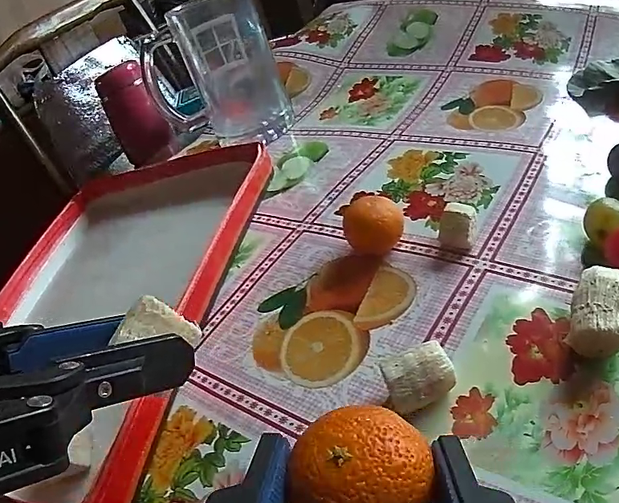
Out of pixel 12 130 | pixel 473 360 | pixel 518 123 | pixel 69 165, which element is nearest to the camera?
pixel 473 360

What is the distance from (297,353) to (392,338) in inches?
1.89

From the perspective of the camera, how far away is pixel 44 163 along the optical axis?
29.61 inches

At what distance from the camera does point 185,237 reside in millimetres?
363

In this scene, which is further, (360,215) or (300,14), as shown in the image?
(300,14)

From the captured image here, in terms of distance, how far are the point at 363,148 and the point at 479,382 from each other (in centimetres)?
24.2

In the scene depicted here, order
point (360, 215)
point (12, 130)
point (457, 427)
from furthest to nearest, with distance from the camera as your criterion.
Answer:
1. point (12, 130)
2. point (360, 215)
3. point (457, 427)

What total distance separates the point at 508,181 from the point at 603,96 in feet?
0.478

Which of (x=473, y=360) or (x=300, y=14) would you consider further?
(x=300, y=14)

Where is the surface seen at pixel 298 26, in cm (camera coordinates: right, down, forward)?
(-6.1, -91.6, 186.4)

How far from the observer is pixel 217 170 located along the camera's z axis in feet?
1.330

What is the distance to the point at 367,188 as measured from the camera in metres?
0.342

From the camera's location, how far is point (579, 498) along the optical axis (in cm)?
14.1

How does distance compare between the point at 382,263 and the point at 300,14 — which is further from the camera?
the point at 300,14

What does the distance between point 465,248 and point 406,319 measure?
5.7cm

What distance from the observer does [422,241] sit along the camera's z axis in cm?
27.9

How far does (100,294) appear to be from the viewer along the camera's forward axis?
13.55 inches

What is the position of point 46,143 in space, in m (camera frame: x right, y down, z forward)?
(-0.467, -0.205, 0.780)

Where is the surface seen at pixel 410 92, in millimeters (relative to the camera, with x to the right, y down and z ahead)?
(92, -151, 443)

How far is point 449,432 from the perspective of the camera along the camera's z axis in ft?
0.598

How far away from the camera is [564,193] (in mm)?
275

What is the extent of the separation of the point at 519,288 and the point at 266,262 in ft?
0.503

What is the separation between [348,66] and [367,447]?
484 mm
